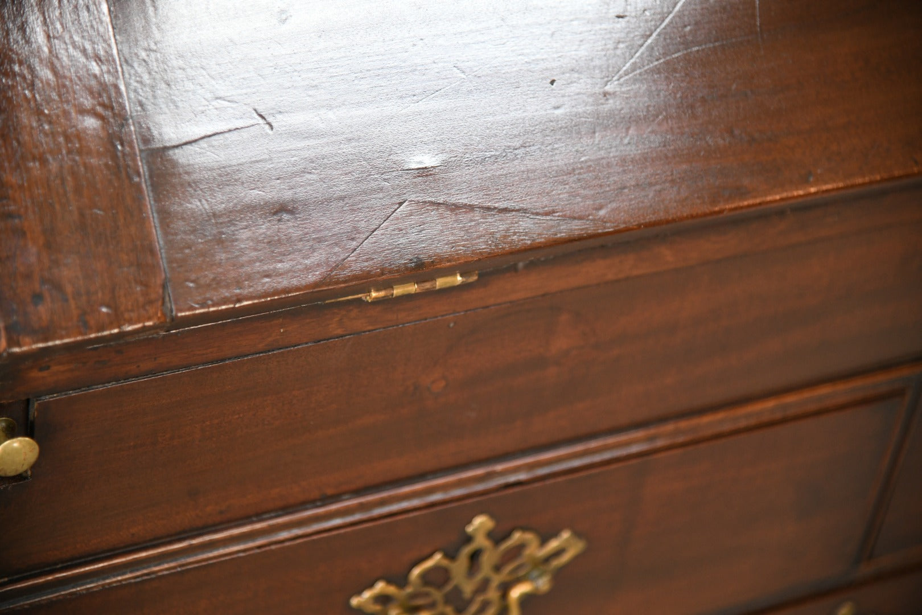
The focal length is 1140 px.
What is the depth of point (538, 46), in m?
0.508
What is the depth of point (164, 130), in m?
0.469
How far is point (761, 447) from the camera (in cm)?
59.9
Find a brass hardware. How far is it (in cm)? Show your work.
Pixel: (412, 287)
Opposite edges: (325, 302), (475, 277)
Apparent size = √((475 - 325)² + (302 - 277)²) = 152 px
Real size ≈ 6.3 cm
Depth = focal length · real size / apparent size = 1140 · 6.3 / 152 = 47.2 cm
